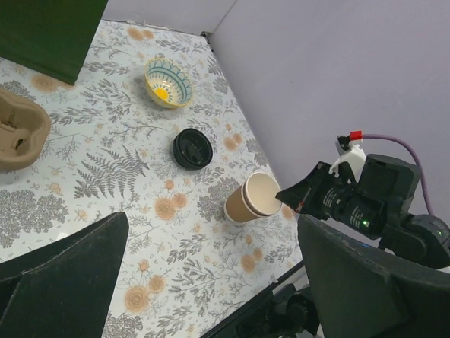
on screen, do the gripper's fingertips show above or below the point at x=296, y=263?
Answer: The gripper's fingertips appear above the point at x=296, y=263 in the image.
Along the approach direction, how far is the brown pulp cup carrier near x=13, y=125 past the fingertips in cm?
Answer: 26.9 cm in the pointing direction.
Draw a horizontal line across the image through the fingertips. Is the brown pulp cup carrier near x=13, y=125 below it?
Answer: No.
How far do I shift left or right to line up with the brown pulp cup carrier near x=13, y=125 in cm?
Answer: For the brown pulp cup carrier near x=13, y=125: 30.3 cm left.
